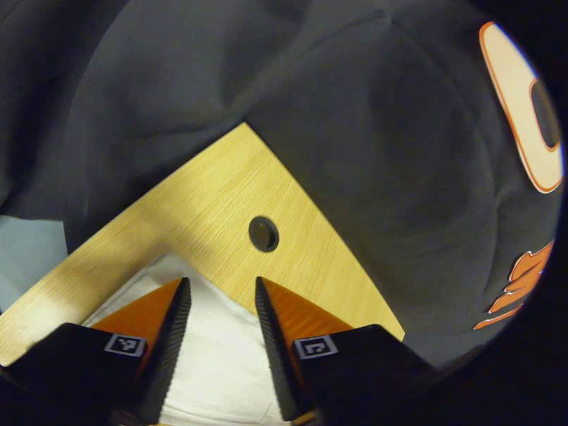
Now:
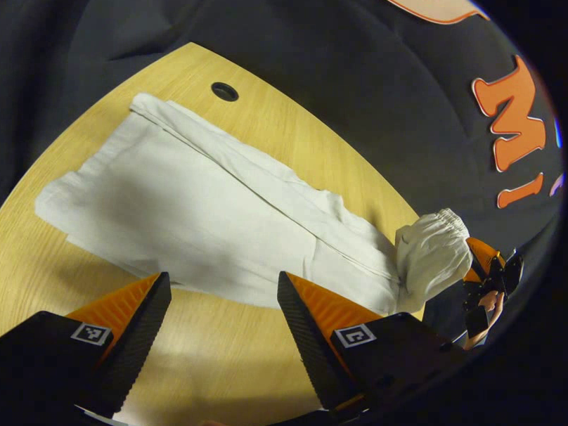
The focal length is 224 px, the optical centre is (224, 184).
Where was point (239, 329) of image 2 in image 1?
out of view
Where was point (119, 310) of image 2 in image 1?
on the gripper
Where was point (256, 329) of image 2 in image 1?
out of view
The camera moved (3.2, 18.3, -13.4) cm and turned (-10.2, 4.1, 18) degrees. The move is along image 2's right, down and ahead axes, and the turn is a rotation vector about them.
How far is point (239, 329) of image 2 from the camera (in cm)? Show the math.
Match in image 1: out of view, so can't triangulate
Depth by eye ≈ 22.6 cm
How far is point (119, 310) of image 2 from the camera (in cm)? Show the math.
Match in image 1: it moves with the camera, so can't triangulate
Depth by eye ≈ 8.8 cm
